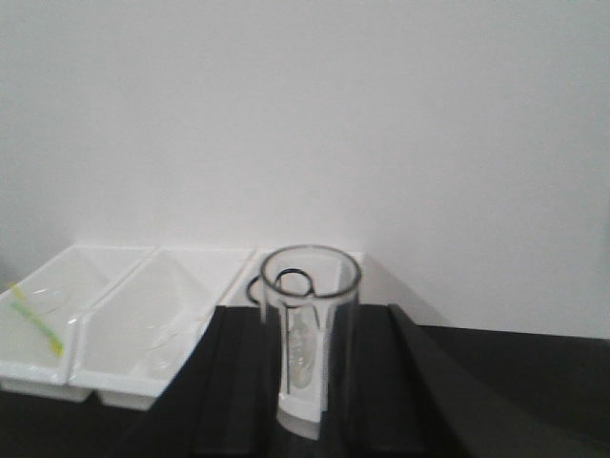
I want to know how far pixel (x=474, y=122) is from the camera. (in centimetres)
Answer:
About 54.1 cm from the camera.
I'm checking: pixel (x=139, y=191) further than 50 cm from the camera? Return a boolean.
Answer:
True
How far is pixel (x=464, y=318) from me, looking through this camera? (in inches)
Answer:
Depth: 25.2 in.
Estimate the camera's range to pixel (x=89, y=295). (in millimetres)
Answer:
About 753 mm from the camera.
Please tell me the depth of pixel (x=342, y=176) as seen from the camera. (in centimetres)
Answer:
Its depth is about 60.7 cm.
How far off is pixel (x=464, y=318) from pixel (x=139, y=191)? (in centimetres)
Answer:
Estimated: 49.4 cm.
